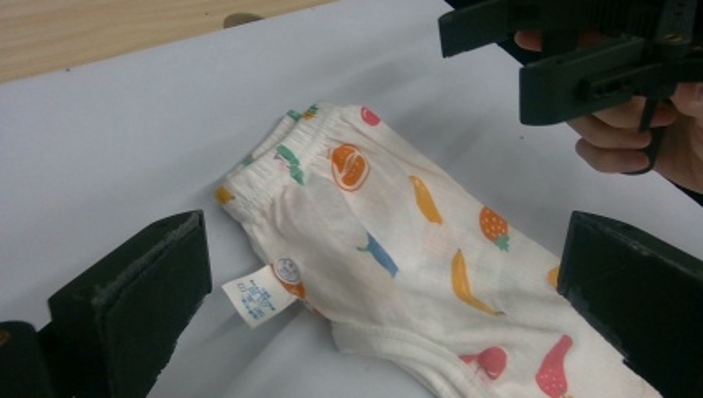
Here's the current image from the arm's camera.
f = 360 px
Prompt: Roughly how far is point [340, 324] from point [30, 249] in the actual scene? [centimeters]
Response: Approximately 13 centimeters

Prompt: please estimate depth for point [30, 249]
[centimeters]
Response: Approximately 15 centimeters

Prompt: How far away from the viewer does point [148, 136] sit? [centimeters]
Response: Approximately 19 centimeters

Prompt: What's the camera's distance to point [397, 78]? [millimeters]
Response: Approximately 306 millimeters

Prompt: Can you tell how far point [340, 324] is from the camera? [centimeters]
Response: Approximately 16 centimeters

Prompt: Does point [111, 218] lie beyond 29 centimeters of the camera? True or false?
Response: False

